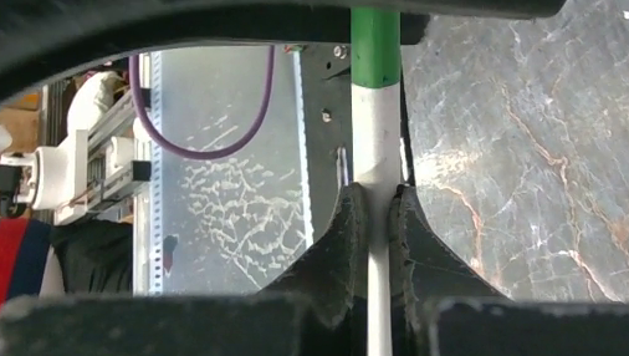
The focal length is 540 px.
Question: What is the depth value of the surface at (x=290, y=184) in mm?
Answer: 484 millimeters

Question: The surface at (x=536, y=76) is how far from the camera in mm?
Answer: 282 millimeters

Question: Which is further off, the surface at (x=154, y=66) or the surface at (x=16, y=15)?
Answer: the surface at (x=154, y=66)

